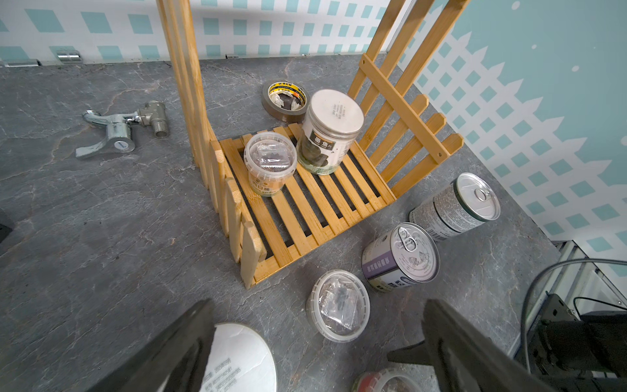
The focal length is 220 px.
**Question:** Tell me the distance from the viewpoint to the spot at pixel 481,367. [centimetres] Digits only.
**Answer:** 6.5

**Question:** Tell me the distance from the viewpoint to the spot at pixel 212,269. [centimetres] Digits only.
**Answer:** 27.8

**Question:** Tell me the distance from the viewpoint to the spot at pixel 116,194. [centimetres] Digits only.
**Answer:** 28.5

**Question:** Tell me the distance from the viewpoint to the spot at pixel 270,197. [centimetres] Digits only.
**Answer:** 34.5

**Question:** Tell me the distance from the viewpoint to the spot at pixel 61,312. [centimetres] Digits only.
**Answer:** 21.9

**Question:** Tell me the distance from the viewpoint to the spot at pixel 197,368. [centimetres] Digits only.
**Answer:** 8.6

